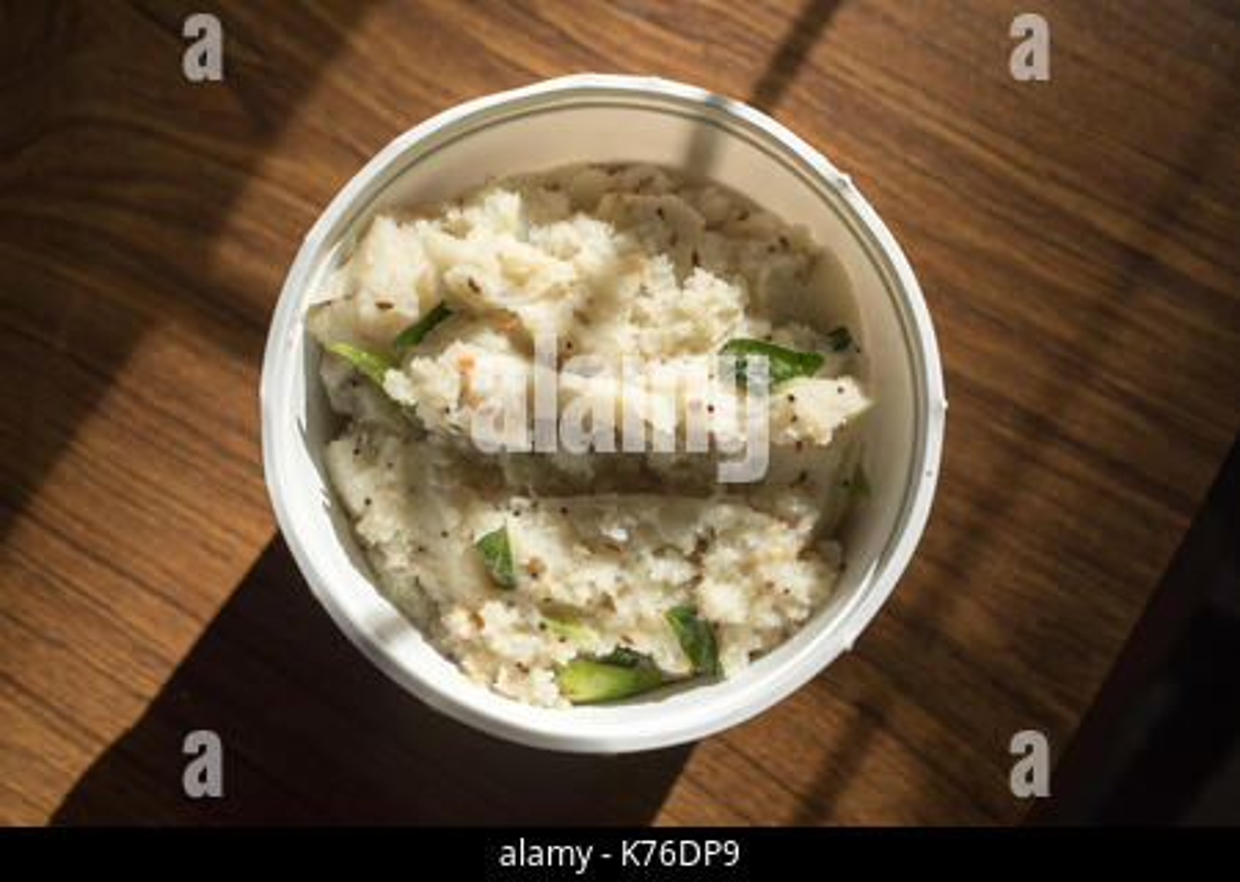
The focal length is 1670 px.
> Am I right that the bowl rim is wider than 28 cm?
no
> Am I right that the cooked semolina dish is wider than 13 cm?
no
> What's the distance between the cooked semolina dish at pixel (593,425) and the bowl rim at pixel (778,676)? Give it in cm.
5.4
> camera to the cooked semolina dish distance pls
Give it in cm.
28.3
